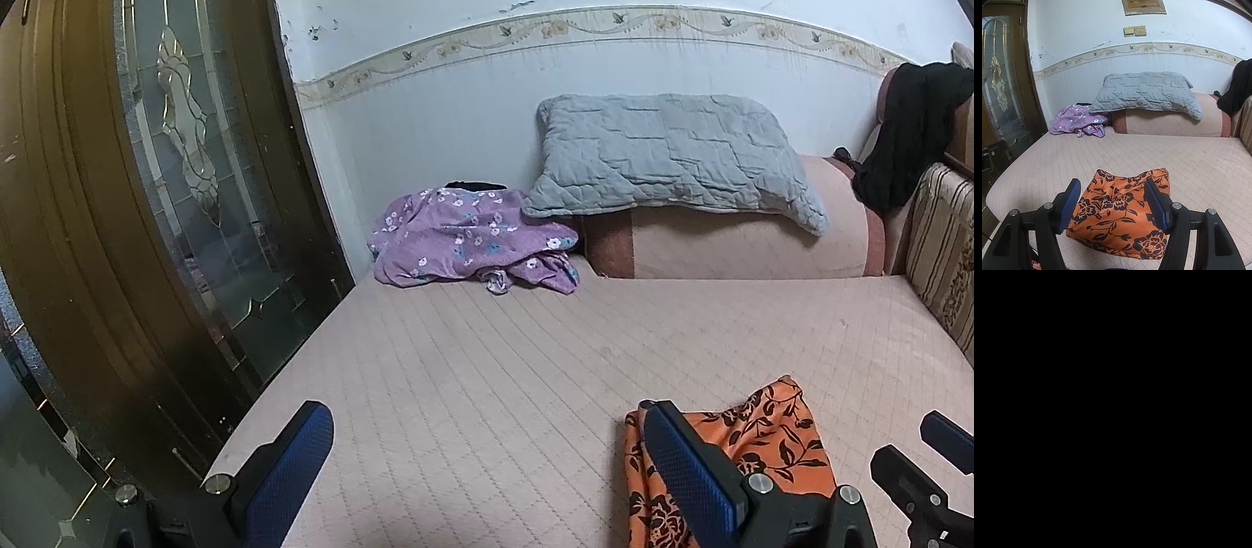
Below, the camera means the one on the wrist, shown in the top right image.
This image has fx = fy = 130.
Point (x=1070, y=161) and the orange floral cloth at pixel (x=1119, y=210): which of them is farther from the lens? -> Comparing the orange floral cloth at pixel (x=1119, y=210) and point (x=1070, y=161), the more distant object is point (x=1070, y=161).
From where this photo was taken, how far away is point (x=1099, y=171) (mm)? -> In camera coordinates, point (x=1099, y=171) has a depth of 405 mm.
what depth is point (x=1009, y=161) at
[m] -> Seen from the camera, point (x=1009, y=161) lies at a depth of 0.814 m.
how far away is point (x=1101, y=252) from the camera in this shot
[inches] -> The camera is separated from point (x=1101, y=252) by 8.3 in.
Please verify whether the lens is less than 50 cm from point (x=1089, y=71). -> No
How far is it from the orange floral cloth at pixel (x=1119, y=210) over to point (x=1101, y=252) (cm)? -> A straight line from the orange floral cloth at pixel (x=1119, y=210) to point (x=1101, y=252) would be 12.8 cm long.
